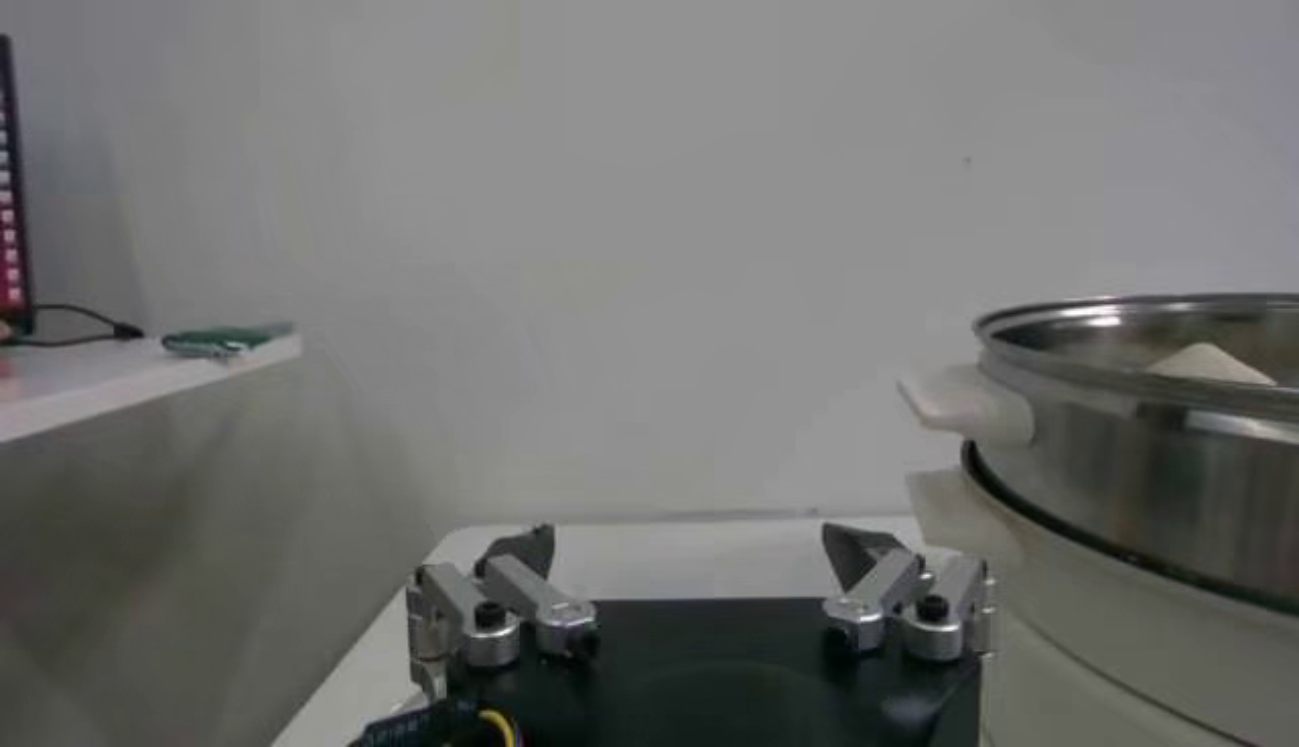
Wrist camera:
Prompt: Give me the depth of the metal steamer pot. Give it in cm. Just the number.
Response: 26.5

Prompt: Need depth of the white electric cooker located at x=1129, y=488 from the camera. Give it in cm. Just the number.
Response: 24.2

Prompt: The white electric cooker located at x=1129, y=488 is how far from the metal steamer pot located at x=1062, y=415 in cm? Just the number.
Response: 3.6

